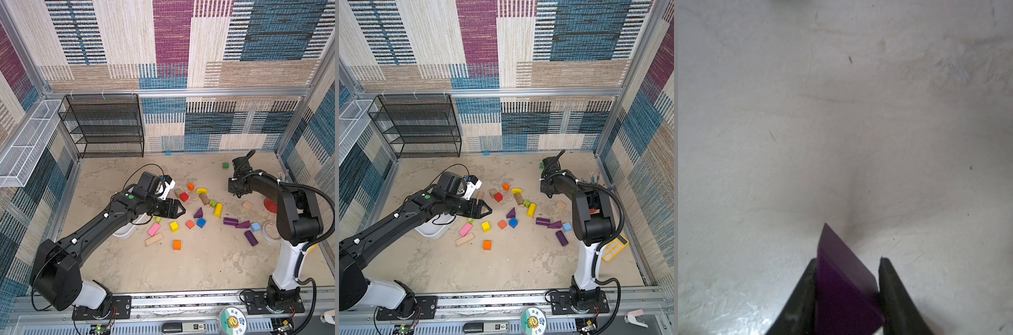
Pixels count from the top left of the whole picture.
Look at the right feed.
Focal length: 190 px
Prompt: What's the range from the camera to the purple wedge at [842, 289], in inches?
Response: 3.1in

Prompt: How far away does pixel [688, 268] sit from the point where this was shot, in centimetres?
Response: 12.6cm

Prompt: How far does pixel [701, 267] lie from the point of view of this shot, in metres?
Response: 0.126m

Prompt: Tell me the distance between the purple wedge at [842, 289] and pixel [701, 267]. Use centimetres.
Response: 10.6cm

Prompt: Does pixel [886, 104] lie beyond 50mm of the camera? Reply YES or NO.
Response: YES

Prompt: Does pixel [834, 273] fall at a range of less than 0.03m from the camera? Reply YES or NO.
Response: NO

